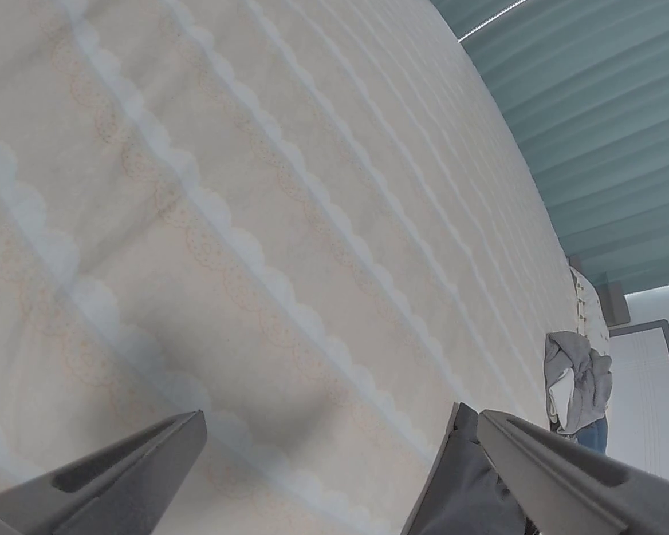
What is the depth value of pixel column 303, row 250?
Approximately 19.1 cm.

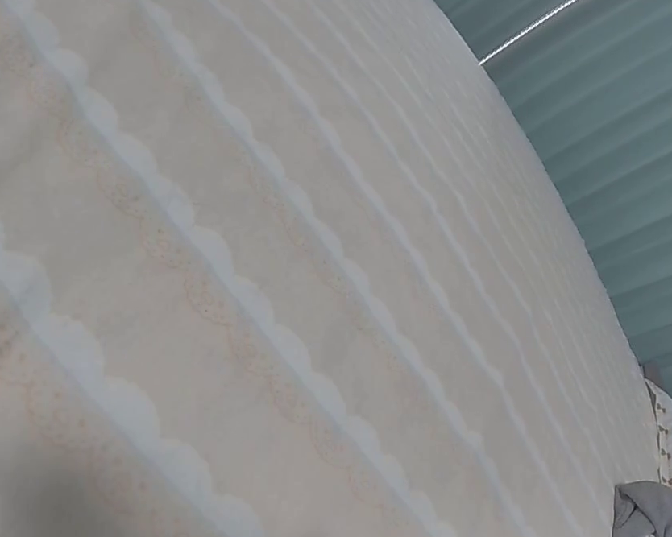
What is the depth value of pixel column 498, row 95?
Approximately 112.6 cm.

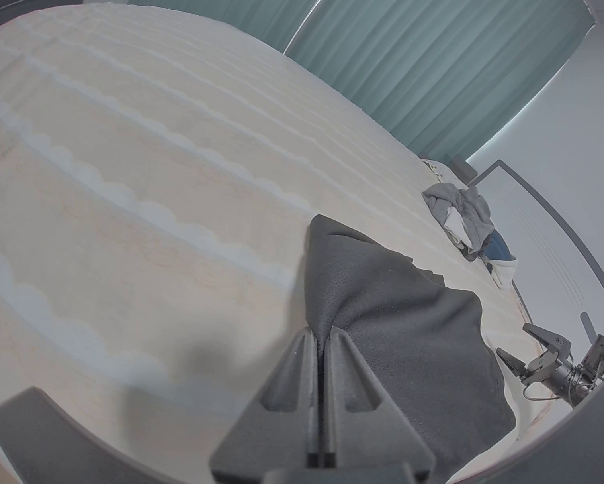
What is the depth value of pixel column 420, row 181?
Approximately 65.5 cm.

